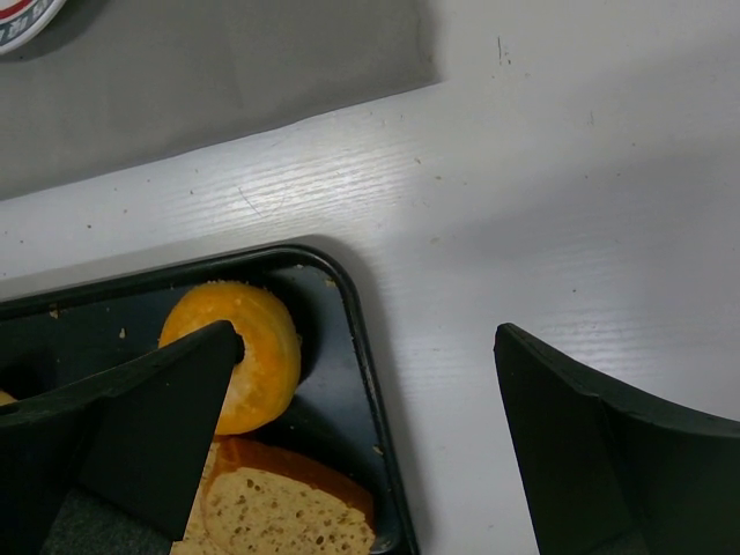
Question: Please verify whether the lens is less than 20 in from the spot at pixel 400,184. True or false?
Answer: True.

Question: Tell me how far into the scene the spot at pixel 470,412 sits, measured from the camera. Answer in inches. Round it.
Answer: ~11 in.

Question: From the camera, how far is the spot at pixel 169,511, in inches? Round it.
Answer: ~4 in.

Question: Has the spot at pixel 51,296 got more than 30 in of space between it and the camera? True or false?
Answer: False.

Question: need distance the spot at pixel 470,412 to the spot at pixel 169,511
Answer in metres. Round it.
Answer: ~0.20 m.

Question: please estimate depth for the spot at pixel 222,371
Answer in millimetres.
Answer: ~140 mm.

